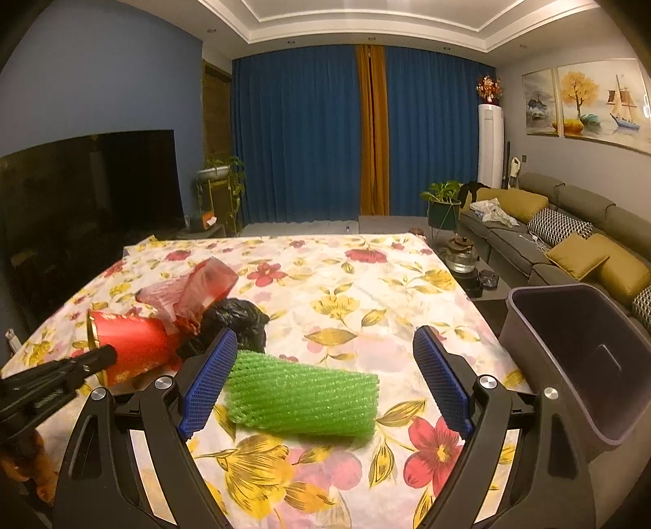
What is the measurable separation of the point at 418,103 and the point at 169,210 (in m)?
2.983

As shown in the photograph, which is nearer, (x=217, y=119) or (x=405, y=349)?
(x=405, y=349)

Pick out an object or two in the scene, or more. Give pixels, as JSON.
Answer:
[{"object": "dark bin", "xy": [586, 366]}, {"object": "green foam net", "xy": [301, 401]}]

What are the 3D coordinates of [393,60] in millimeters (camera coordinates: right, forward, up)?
(877, 2288, 2597)

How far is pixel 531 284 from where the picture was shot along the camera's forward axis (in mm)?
1184

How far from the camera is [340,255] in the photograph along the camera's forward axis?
481 millimetres

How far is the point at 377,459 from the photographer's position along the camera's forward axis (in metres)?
0.143

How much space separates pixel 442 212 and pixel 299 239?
959mm

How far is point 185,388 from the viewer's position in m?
0.068

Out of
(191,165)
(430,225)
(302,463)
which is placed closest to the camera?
(302,463)

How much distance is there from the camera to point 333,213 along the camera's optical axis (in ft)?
10.529

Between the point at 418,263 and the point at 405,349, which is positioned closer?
the point at 405,349

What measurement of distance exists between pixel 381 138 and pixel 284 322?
10.016 feet

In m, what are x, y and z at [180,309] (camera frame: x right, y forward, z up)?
(-0.143, 0.220, -0.043)

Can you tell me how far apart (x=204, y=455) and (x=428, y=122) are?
344.0 cm

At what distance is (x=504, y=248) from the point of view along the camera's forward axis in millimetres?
1517

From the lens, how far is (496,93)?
80.58 inches

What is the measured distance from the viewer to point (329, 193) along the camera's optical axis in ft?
10.180
